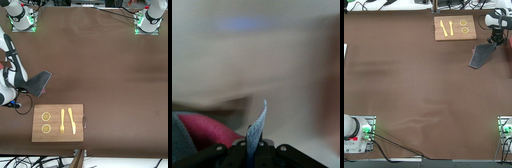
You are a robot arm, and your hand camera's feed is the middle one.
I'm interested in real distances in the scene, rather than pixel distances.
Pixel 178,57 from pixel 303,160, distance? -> 14.1 centimetres.
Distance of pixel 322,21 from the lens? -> 13.3 centimetres.
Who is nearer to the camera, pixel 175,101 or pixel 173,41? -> Pixel 173,41.
